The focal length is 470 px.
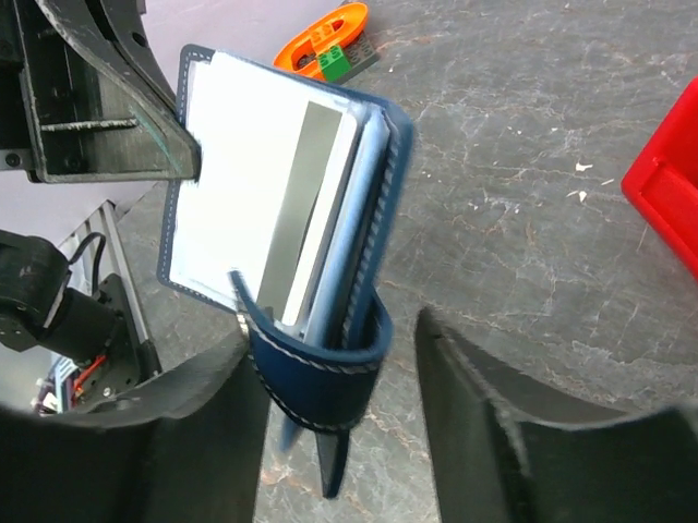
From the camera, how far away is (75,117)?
0.21 metres

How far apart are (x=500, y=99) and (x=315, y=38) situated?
0.29 m

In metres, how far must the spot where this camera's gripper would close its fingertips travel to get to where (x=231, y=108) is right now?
0.09

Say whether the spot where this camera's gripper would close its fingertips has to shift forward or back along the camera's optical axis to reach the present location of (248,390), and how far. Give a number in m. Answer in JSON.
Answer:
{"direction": "back", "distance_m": 0.046}

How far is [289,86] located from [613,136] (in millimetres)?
258

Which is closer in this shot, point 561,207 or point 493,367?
point 493,367

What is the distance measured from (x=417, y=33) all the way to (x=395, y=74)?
67 millimetres

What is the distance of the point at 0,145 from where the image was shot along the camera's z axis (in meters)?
0.20

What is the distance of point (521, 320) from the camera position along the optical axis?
0.930ft

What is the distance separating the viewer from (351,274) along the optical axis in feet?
0.43

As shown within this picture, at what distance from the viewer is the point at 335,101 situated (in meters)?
0.16

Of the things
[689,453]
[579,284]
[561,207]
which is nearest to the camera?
[689,453]

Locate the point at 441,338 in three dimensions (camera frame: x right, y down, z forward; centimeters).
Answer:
(2.2, 1.8, 11.3)

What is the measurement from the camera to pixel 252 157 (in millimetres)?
174

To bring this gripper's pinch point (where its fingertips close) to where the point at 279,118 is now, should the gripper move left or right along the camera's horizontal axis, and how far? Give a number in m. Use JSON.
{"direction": "left", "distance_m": 0.023}

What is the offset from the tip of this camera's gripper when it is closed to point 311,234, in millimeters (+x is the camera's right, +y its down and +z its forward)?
(-12, -27, 21)

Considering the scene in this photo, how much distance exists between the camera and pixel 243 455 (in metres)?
0.10

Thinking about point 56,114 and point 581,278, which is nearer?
point 56,114

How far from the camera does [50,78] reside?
0.20 meters

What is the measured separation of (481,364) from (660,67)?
34.4 centimetres

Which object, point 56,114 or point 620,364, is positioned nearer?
point 56,114

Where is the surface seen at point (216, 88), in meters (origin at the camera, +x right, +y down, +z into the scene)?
(-0.049, -0.064, 0.174)

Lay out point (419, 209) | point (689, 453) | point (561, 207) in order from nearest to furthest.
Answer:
point (689, 453), point (561, 207), point (419, 209)

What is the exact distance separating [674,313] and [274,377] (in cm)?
22.9

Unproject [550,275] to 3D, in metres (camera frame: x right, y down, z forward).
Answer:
(0.124, 0.008, 0.290)

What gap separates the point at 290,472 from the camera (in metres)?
0.31

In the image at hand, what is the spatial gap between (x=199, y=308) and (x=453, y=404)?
0.40 meters
